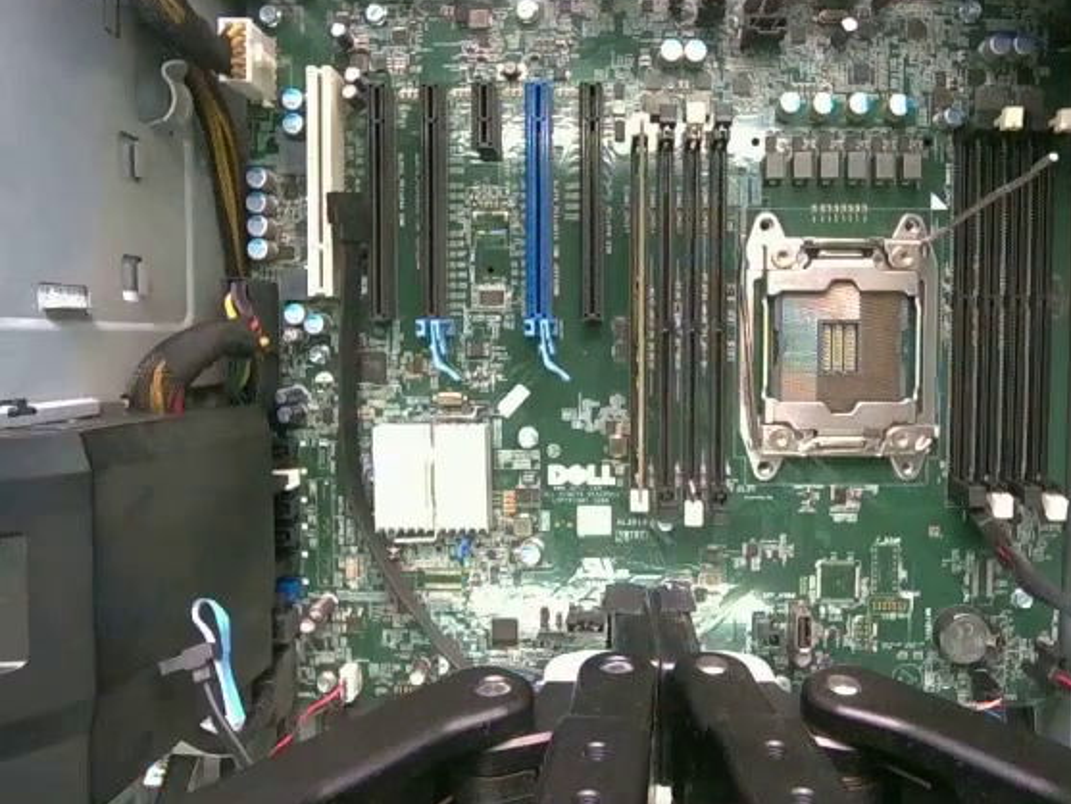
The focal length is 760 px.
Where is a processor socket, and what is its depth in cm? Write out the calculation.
Position in the image: (839, 314)
Opposite edges: (837, 453), (840, 238)
Apparent size = √((840 - 837)² + (453 - 238)²) = 215 px
Real size ≈ 8.3 cm
Depth = focal length · real size / apparent size = 760 · 8.3 / 215 = 29.3 cm
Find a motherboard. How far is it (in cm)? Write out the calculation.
Position in the image: (685, 341)
Opposite edges: (285, 308), (1068, 317)
Apparent size = √((1068 - 285)² + (317 - 308)²) = 783 px
Real size ≈ 30.5 cm
Depth = focal length · real size / apparent size = 760 · 30.5 / 783 = 29.6 cm
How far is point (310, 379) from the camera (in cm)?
30.1
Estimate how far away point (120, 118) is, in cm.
23.4
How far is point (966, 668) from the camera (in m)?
0.301
